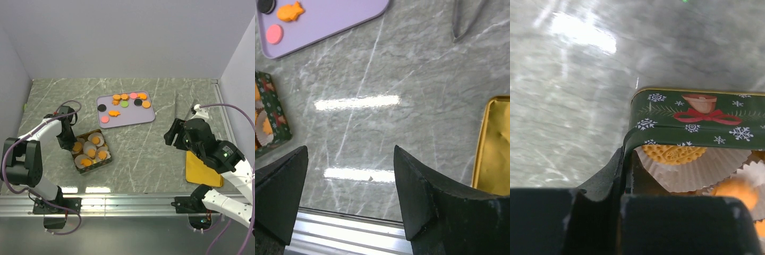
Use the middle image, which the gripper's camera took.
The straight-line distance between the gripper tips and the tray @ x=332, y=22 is 0.357 m.
